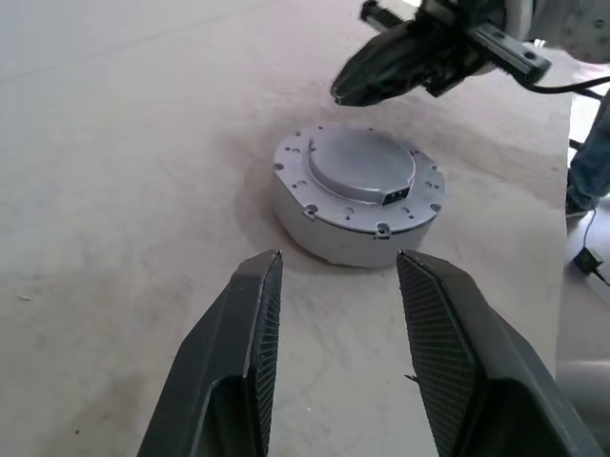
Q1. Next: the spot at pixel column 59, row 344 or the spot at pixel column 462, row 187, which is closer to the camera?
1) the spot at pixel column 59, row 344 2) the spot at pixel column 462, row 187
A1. 1

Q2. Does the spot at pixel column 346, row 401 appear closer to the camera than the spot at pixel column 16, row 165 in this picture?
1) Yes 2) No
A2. 1

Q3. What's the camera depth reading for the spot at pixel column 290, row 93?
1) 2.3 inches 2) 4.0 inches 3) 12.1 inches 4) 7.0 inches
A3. 3

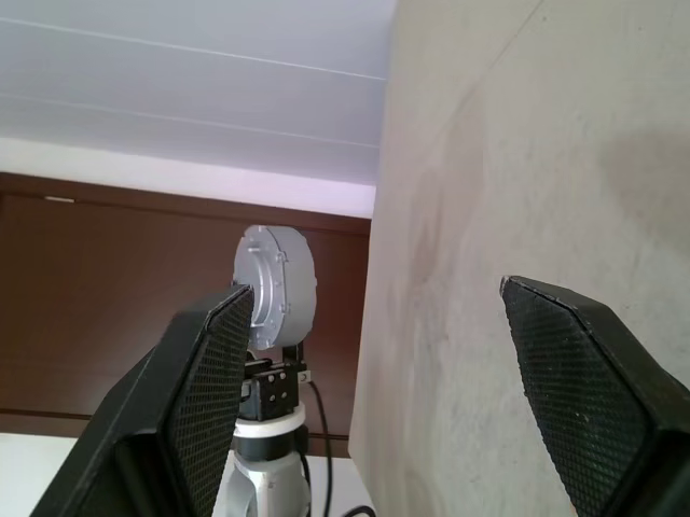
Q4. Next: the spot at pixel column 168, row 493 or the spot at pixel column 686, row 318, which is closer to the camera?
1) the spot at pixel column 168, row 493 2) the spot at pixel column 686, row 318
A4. 1

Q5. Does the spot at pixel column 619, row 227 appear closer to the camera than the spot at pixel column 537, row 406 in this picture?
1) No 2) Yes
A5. 1

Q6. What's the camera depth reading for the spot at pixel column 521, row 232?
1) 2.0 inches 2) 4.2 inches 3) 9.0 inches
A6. 3

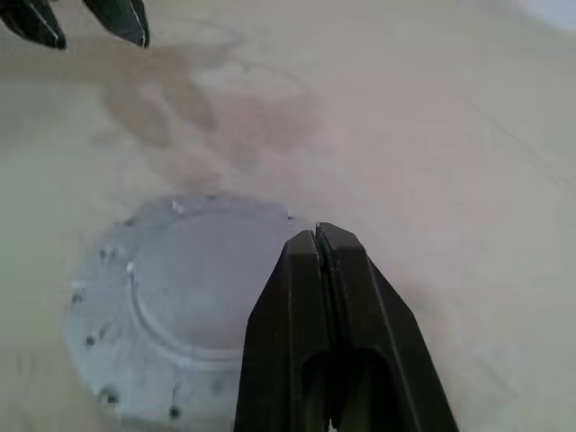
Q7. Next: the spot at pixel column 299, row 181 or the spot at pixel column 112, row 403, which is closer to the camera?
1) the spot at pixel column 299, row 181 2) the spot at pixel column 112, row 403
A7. 2

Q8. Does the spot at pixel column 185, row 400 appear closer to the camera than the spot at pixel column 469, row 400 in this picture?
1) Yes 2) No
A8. 1

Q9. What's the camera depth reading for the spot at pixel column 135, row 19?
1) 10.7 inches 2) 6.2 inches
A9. 2

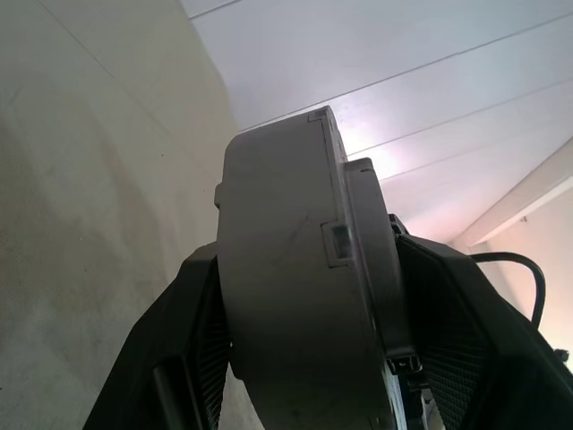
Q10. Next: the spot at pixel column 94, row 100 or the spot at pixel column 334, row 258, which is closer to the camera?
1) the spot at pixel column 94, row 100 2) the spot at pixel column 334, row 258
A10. 2

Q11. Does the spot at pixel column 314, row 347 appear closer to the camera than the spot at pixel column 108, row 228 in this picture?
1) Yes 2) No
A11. 1

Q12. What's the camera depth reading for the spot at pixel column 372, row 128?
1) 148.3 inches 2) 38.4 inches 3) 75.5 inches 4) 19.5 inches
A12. 2

